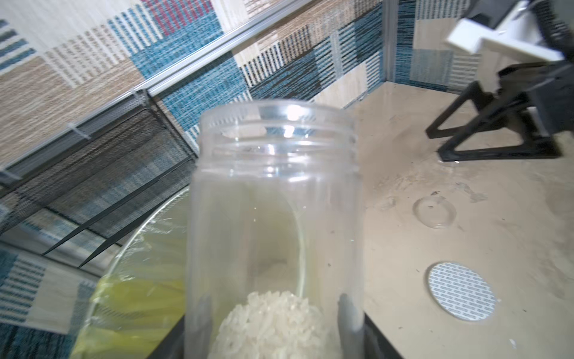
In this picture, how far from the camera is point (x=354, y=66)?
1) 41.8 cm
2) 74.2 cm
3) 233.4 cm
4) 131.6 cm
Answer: 2) 74.2 cm
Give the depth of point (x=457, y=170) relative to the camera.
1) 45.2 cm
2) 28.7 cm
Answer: 1) 45.2 cm
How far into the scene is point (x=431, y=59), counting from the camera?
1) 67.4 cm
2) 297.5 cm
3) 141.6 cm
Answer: 1) 67.4 cm
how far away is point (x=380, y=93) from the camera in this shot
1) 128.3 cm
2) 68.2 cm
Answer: 2) 68.2 cm
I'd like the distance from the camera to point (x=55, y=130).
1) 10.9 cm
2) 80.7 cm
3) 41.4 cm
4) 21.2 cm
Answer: 3) 41.4 cm
